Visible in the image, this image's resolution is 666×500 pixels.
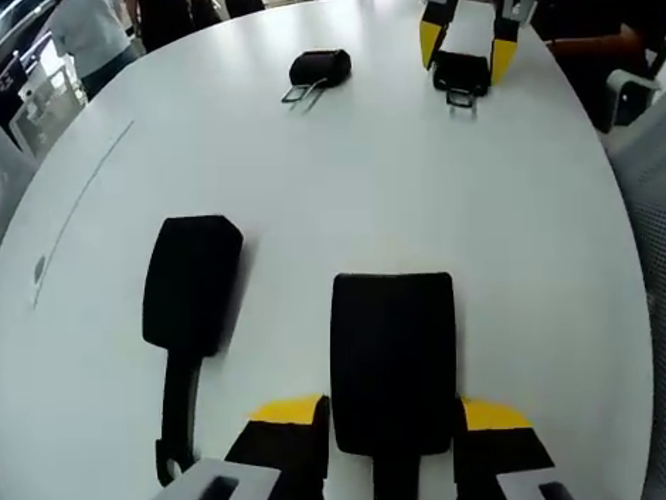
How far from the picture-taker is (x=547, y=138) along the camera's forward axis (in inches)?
7.06

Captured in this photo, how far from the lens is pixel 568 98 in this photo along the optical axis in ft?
0.663

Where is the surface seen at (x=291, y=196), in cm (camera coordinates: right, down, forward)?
(-2.8, -3.5, 19.2)

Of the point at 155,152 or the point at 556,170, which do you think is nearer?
the point at 556,170

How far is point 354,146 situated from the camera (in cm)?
20.4

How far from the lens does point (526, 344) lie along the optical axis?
0.119 metres

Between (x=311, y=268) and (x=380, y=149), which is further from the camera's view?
(x=380, y=149)

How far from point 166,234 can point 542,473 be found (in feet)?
0.636

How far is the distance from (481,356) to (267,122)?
0.778 ft

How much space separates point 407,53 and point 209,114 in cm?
22.2

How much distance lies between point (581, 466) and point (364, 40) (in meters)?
0.442

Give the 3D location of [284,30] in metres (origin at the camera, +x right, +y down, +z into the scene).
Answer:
(-0.096, -0.348, 0.385)

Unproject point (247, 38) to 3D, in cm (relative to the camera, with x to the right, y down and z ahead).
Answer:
(-16.1, -34.8, 39.9)

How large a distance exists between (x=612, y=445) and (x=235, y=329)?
21.5 cm

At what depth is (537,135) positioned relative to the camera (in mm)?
182

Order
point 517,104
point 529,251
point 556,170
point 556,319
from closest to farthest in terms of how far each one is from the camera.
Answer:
point 556,319 < point 529,251 < point 556,170 < point 517,104

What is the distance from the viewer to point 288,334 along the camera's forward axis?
14.8 centimetres

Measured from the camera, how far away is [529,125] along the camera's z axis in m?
0.189

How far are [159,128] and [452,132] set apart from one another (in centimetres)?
31.9

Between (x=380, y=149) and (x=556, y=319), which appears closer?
(x=556, y=319)

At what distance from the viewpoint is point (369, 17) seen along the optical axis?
1.182ft

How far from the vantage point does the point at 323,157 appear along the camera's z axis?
20.4 centimetres

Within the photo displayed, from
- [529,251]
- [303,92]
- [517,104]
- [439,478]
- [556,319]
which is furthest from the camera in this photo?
[303,92]
